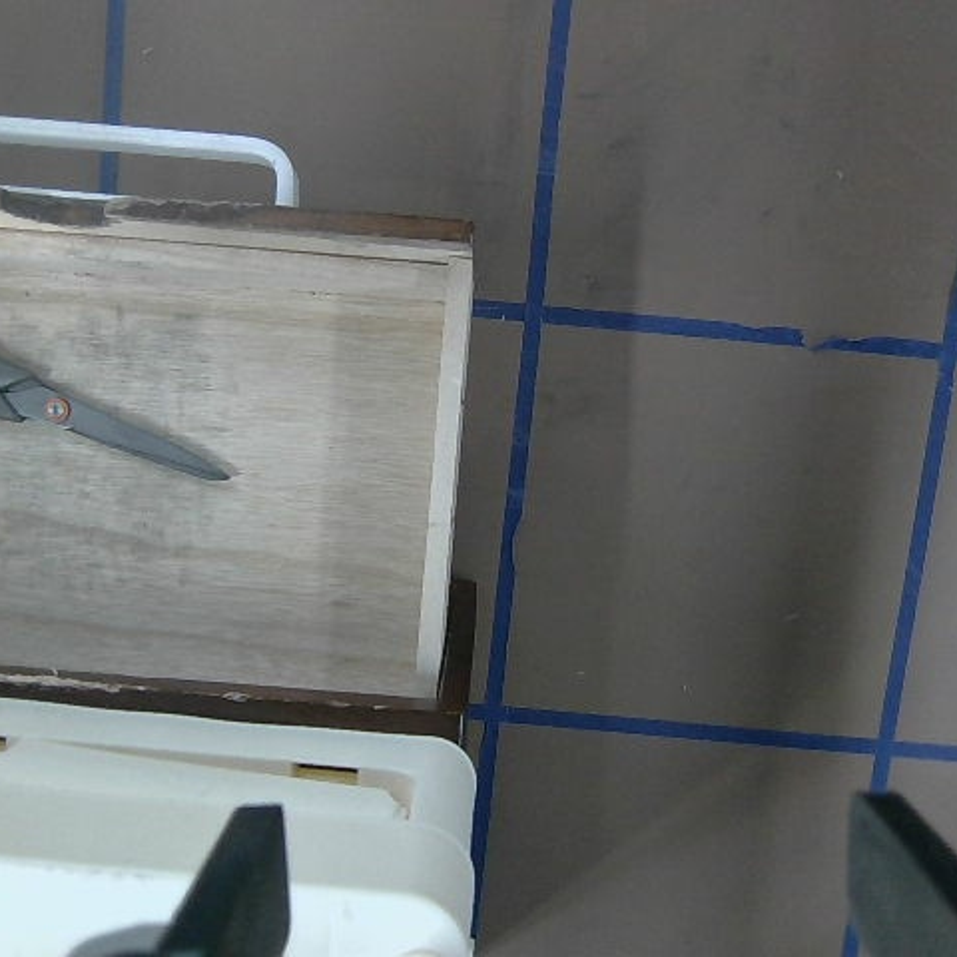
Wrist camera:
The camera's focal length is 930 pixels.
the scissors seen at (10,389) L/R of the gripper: left
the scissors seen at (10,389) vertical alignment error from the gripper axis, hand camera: up: 0.07 meters
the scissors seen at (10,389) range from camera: 0.41 meters
